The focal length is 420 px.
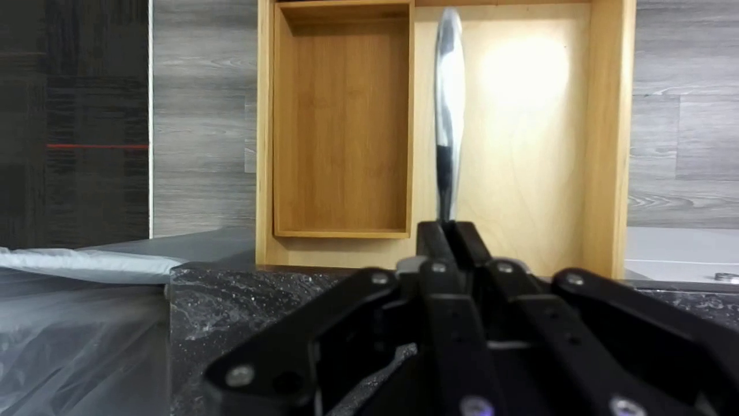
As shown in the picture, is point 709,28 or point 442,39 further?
point 709,28

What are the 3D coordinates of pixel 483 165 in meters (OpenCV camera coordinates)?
(0.134, -0.053, 0.510)

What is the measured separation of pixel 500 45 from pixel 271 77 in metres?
0.27

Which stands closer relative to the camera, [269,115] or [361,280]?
[361,280]

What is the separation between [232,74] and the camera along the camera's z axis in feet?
4.19

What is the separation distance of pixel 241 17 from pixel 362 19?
0.93 m

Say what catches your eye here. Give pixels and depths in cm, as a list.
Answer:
- smaller inner box (343, 127): 51.4 cm
- lined bin (86, 323): 80.1 cm
- open drawer (520, 173): 50.6 cm

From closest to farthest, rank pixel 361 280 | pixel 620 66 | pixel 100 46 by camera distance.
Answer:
pixel 361 280, pixel 620 66, pixel 100 46

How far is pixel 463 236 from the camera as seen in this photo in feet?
0.51

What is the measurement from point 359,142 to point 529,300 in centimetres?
42.6

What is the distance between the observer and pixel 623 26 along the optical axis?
1.374 feet

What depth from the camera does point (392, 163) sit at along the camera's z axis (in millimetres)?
509

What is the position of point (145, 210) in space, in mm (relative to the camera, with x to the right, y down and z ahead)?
(-711, 4, 1328)

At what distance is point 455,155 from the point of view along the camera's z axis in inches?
6.77

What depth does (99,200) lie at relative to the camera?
4.397ft

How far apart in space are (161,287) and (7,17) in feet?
4.36

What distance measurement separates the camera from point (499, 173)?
1.668 ft

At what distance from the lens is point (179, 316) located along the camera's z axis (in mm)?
394
